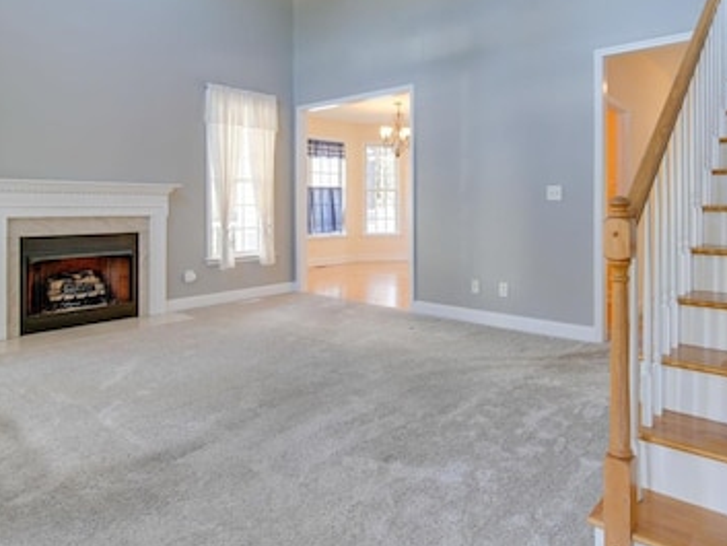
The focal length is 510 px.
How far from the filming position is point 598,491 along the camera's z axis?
1.97 meters

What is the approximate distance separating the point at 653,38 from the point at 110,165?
4815 millimetres

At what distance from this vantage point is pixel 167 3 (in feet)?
16.7

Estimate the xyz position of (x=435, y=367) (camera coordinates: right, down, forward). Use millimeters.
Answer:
(502, 601, 3483)

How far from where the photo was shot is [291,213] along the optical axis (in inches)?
256

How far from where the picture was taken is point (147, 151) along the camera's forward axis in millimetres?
5198

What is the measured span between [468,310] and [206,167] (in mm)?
3190

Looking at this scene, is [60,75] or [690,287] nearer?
[690,287]

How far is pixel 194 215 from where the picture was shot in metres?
5.64

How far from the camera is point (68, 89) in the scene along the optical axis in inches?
183

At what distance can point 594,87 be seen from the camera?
12.2 ft

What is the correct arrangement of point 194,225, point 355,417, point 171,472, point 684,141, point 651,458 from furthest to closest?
point 194,225
point 355,417
point 171,472
point 684,141
point 651,458

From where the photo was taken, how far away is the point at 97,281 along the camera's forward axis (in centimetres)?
523

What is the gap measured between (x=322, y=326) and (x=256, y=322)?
0.66 m

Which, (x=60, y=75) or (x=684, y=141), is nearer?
(x=684, y=141)

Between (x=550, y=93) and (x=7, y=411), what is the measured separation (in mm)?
4183

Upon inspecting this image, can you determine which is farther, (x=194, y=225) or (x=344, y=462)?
(x=194, y=225)

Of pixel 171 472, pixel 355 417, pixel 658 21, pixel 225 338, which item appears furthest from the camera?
pixel 225 338

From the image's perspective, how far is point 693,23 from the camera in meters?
3.20

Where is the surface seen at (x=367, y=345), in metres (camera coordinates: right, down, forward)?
(0.06, 0.52, 4.06)

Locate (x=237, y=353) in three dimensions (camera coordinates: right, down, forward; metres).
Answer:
(-0.89, 0.55, 3.95)

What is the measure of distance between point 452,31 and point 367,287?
3444mm

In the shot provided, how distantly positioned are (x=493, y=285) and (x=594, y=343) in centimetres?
99
